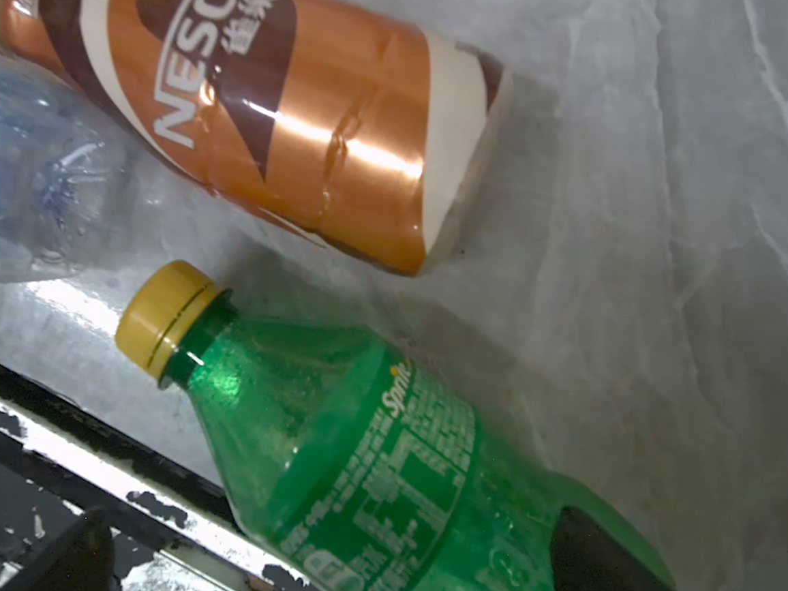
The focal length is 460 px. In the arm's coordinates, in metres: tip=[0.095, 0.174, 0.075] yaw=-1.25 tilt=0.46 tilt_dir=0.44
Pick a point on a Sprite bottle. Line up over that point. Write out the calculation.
Sprite bottle: at (354, 482)
Where the gripper would land: (324, 514)
Offset right in the image ≈ 0.007 m
Offset up in the image ≈ 0.006 m
Image right, in the arm's axes = (cos(yaw), sin(yaw)) = (cos(-1.25), sin(-1.25)) = (0.315, -0.949)
Image up, in the arm's axes = (-sin(yaw), cos(yaw)) = (0.949, 0.315)
Move = offset right · image right + offset up · image up = 0.007 · (0.315, -0.949) + 0.006 · (0.949, 0.315) = (0.008, -0.005) m
Goal = tip + move = (0.095, 0.174) + (0.008, -0.005) = (0.103, 0.169) m
Distance to move = √(0.008² + (-0.005)²) = 0.009 m
Lined up already (within 0.02 m)? 0.009 < 0.02, so yes
